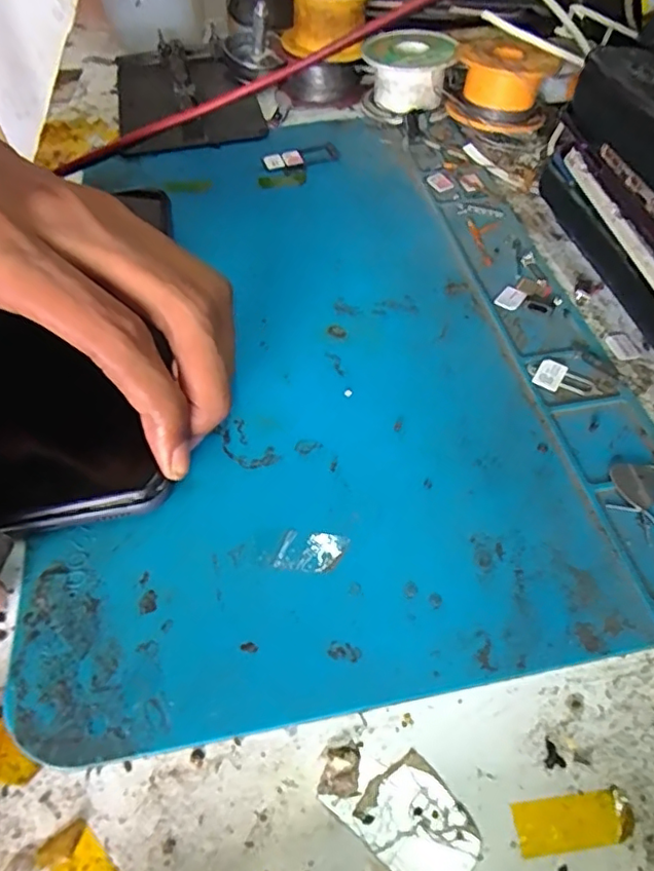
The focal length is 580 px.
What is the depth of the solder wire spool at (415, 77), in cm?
32.4
